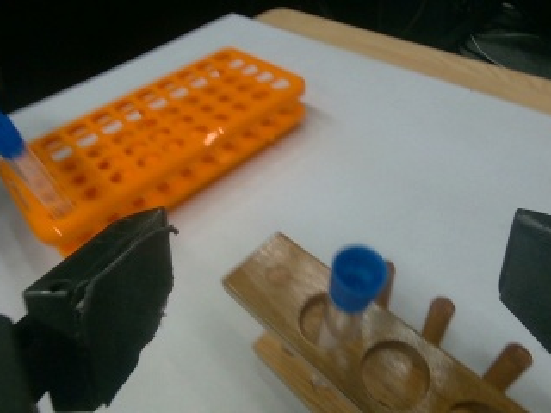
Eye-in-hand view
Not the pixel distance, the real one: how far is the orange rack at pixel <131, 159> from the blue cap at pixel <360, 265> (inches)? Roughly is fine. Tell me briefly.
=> Straight line: 9 inches.
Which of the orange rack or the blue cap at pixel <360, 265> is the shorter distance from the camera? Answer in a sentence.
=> That's the blue cap.
